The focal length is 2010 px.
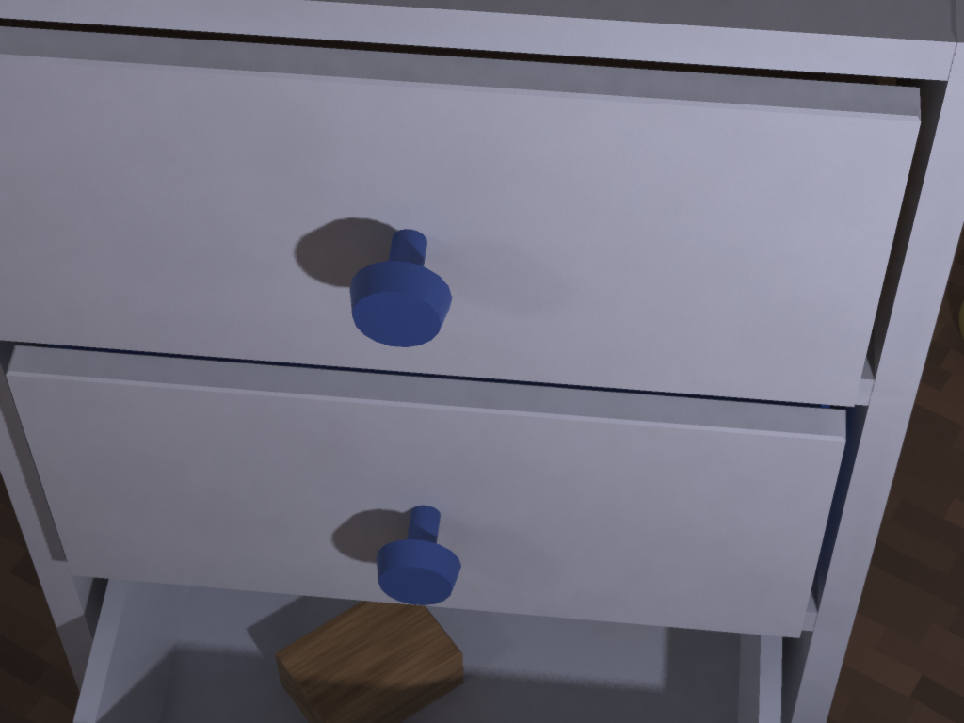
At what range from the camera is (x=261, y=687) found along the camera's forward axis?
0.849m

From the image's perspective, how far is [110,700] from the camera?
0.753 m

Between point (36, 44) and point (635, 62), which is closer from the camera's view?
point (36, 44)

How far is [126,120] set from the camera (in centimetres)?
52.9

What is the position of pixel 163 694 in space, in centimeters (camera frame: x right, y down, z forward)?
(-13.4, 14.0, 84.4)

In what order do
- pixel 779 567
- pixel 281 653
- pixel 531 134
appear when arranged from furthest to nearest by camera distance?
pixel 281 653 > pixel 779 567 > pixel 531 134

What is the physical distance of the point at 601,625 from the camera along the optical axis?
866mm

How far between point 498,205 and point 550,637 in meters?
0.361

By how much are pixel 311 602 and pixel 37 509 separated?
0.621 feet

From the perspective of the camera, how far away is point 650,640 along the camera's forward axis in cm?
86.1

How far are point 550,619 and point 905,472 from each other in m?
0.188

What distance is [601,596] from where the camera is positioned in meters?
0.697

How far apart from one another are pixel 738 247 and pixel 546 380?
84 millimetres

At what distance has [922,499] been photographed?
36.30 inches

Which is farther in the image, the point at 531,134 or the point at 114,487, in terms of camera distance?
the point at 114,487

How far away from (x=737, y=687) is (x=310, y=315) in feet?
1.113

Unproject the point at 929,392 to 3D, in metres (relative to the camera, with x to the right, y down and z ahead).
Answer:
(0.213, 0.015, 0.959)

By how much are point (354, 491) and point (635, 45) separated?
213 mm

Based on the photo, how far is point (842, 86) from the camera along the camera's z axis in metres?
0.505

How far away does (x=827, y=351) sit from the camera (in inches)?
22.65

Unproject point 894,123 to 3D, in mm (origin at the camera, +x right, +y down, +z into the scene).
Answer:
(103, -59, 500)

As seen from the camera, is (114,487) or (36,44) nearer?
(36,44)

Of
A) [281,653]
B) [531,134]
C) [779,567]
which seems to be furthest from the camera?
[281,653]
